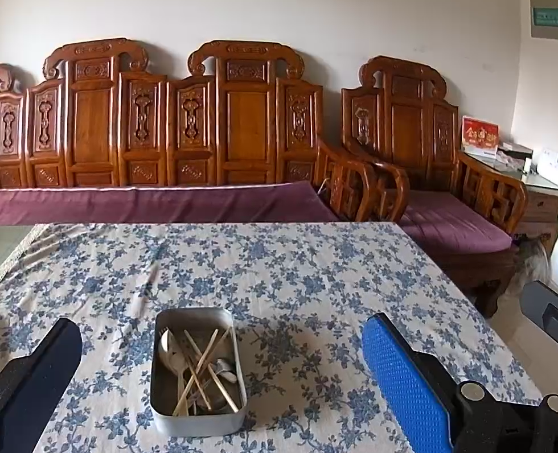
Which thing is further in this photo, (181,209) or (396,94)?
(396,94)

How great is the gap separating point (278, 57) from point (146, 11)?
0.646 m

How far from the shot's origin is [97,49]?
4.189 feet

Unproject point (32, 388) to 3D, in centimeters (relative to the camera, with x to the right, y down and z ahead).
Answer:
(-6.3, 4.5, 6.9)

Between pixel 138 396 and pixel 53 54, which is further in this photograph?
pixel 53 54

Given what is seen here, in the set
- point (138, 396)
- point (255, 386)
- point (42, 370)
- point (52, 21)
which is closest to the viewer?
point (42, 370)

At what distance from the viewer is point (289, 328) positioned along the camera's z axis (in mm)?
607

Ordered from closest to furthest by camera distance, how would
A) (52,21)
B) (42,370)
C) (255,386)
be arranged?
(42,370) → (255,386) → (52,21)

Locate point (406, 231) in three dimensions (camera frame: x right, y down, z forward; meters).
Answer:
(0.459, 0.020, 1.202)

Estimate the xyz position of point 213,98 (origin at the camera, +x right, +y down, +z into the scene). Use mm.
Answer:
(-279, -567, 1459)

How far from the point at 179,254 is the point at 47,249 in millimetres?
344

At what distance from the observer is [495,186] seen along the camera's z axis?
4.789 feet

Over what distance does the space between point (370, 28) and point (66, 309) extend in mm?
1716

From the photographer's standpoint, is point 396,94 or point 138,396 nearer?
point 138,396

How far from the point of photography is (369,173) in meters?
1.088

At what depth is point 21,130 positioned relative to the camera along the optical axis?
129.7cm

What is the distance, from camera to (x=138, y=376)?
0.463 m

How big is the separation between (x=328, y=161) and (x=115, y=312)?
43.77 inches

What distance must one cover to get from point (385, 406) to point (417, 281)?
1.232ft

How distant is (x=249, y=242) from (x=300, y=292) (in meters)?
0.223

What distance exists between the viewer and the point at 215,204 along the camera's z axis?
1332mm

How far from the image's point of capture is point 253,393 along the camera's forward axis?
0.471m

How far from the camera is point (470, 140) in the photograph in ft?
5.695
